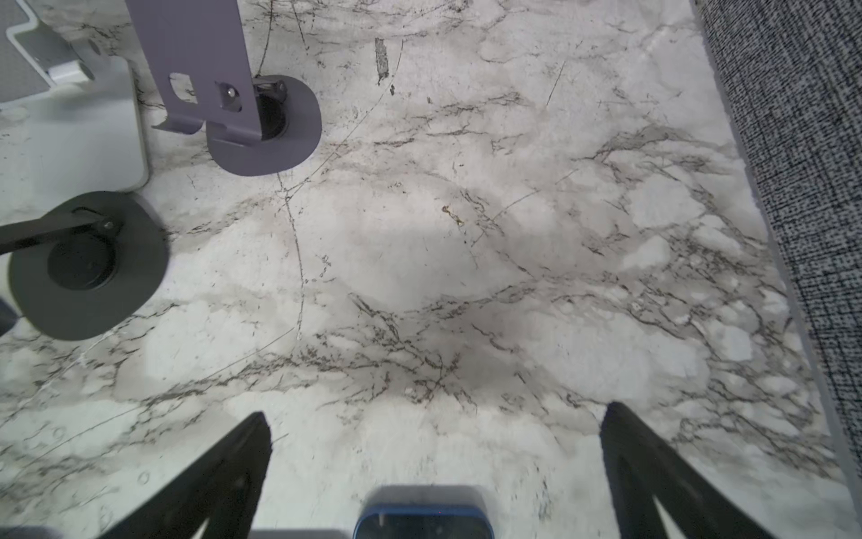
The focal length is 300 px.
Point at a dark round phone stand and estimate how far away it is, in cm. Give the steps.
Position in the image: (88, 264)
Edge pixels: (63, 203), (112, 326)
Apparent size = sqrt((112 - 63)**2 + (326 - 203)**2) = 132 px
True size ~ 8.4 cm
Depth = focal length * true size / apparent size = 300 * 8.4 / 132 = 19.1 cm
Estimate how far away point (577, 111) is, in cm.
24.3
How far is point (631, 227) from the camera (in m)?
0.216
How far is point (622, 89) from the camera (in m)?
0.252
